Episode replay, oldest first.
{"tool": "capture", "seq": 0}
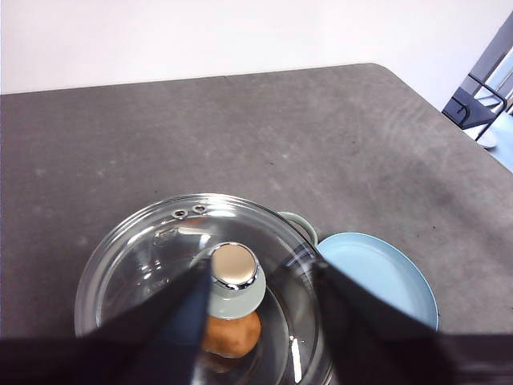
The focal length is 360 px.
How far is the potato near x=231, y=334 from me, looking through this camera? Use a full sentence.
Looking through the camera, the potato near x=231, y=334 is about 13.7 in away.

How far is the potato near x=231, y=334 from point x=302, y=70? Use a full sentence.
distance from the potato near x=231, y=334 to point x=302, y=70 is roughly 31.1 in

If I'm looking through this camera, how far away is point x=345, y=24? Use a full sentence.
Point x=345, y=24 appears at a camera distance of 36.2 in.

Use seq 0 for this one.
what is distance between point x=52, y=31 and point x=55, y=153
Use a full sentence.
The 3D distance between point x=52, y=31 and point x=55, y=153 comes to 8.2 in.

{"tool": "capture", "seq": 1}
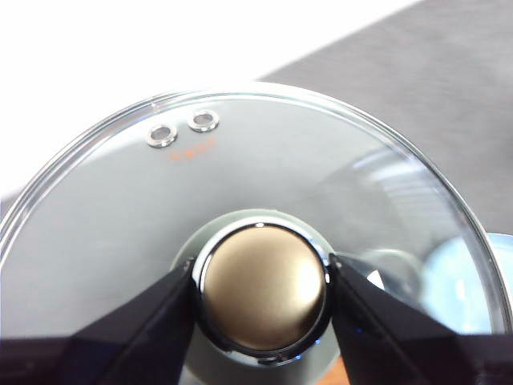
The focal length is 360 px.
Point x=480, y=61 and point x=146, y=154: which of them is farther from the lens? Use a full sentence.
Between point x=480, y=61 and point x=146, y=154, the one lying at greater depth is point x=480, y=61.

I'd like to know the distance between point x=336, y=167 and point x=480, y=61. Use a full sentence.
A string stretched from point x=336, y=167 to point x=480, y=61 would measure 27.4 in.

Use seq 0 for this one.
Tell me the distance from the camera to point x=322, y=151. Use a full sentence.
The picture puts point x=322, y=151 at a depth of 29.8 in.

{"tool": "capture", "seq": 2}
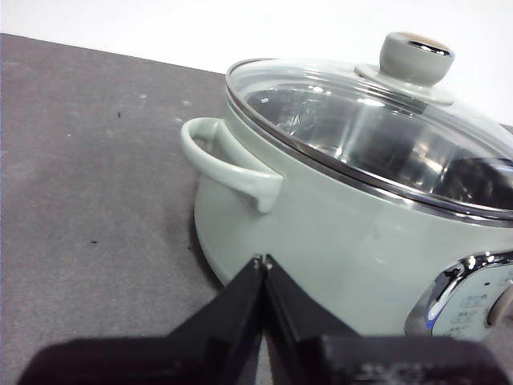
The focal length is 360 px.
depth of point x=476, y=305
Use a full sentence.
From the lens, point x=476, y=305 is about 8.2 in away.

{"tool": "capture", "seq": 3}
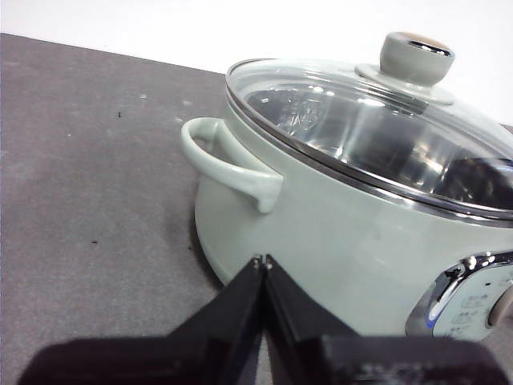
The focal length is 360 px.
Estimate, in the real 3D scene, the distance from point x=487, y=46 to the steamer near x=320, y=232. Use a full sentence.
The estimated distance from the steamer near x=320, y=232 to point x=487, y=46 is 34.0 in.

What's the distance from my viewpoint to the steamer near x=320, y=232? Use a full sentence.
The steamer near x=320, y=232 sits 7.6 in from the camera.

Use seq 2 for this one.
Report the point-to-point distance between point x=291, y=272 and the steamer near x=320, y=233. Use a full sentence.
A string stretched from point x=291, y=272 to the steamer near x=320, y=233 would measure 1.3 in.

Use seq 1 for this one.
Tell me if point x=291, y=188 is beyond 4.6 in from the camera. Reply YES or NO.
YES.

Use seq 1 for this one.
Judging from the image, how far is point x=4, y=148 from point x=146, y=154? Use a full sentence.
Taking depth into account, point x=4, y=148 and point x=146, y=154 are 22.6 in apart.

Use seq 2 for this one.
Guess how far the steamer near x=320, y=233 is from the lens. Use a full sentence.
In camera coordinates, the steamer near x=320, y=233 has a depth of 7.6 in.

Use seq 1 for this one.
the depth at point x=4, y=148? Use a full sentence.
The estimated depth of point x=4, y=148 from the camera is 24.2 in.

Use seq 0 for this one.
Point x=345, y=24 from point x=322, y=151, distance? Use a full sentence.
As the crow flies, point x=345, y=24 to point x=322, y=151 is 15.0 in.

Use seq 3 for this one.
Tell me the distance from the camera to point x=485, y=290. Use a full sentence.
Point x=485, y=290 is at a depth of 8.0 in.

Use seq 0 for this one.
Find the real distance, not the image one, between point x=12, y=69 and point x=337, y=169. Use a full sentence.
A string stretched from point x=12, y=69 to point x=337, y=169 would measure 23.8 in.

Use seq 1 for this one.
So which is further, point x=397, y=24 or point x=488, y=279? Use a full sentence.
Measured from the camera, the farther of point x=397, y=24 and point x=488, y=279 is point x=397, y=24.

